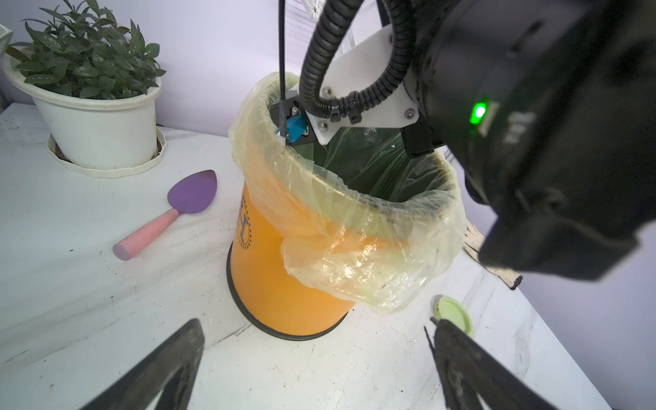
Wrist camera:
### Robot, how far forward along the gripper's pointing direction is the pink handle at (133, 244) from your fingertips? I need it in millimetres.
Roughly 191 millimetres ahead of the tips.

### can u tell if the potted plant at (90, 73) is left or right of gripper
Left for the potted plant at (90, 73).

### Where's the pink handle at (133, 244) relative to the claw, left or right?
Left!

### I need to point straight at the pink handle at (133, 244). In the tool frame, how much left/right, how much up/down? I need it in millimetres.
The alignment correction needed for the pink handle at (133, 244) in the end effector's frame is 256 millimetres to the left and 100 millimetres down.

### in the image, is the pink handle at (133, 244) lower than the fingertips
No.

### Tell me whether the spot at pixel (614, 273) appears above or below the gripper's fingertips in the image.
The spot at pixel (614, 273) appears above the gripper's fingertips in the image.

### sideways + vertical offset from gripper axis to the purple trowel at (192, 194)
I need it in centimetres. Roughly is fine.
Move the gripper 24 centimetres to the left and 9 centimetres down.

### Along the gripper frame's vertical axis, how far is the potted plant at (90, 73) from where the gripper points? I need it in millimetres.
For the arm to point straight at the potted plant at (90, 73), its up/down shift in the gripper frame is 93 millimetres up.

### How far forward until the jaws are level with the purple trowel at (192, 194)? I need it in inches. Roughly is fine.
About 13 inches.

